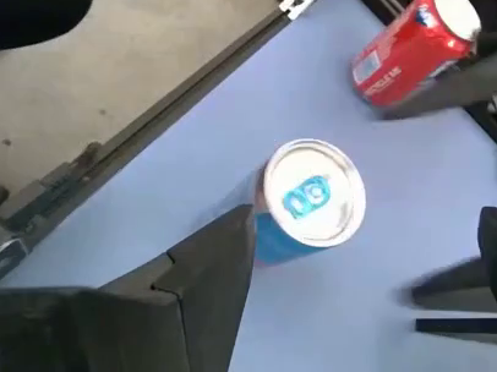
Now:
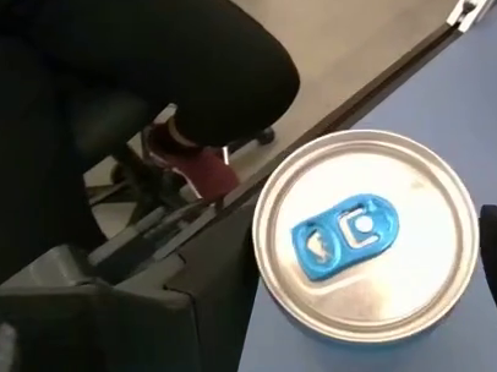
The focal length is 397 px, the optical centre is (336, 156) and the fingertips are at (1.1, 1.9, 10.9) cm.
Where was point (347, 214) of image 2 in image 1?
[309, 185]
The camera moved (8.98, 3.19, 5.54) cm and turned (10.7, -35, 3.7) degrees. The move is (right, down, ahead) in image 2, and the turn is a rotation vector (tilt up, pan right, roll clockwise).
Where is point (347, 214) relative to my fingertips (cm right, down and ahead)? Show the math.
In image 1: (309, 185)
Lens distortion: small
Corrected for the turn = (309, 185) rotated by (-10.7, 35, -3.7) degrees = (586, 269)
Shift in x = 586 - 347 = 239 px
Pixels from centre = 586 - 336 = 250 px
Depth = (focal length * move right - pixels from centre * move ahead) / shift = (397 * 8.98 - 250 * 5.54) / 239 = (3565.06 - 1385) / 239 = 2180.06 / 239 = 9.1 cm
Right of the camera = (x - centre x) * depth / focal length = (347 - 336) * 9.1 / 397 = 0.3 cm
Down from the camera = (y - centre y) * depth / focal length = (214 - 156) * 9.1 / 397 = 1.3 cm
From the fingertips = (right, down, depth) - fingertips = (0.3, 1.3, 9.1) - (1.1, 1.9, 10.9) = (-0.8, -0.6, -1.8) cm
Between the fingers? maybe
